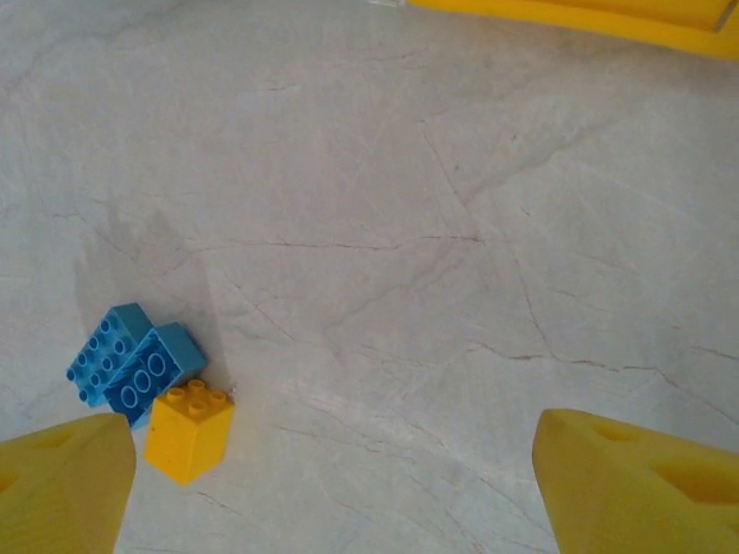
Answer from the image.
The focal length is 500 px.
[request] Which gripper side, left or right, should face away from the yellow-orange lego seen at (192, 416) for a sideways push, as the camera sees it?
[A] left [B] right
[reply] [B]
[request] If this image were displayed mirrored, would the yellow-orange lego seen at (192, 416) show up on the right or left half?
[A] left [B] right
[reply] [B]
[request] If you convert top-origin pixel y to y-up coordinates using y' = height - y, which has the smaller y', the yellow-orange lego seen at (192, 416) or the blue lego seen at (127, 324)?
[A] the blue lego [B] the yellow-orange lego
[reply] [B]
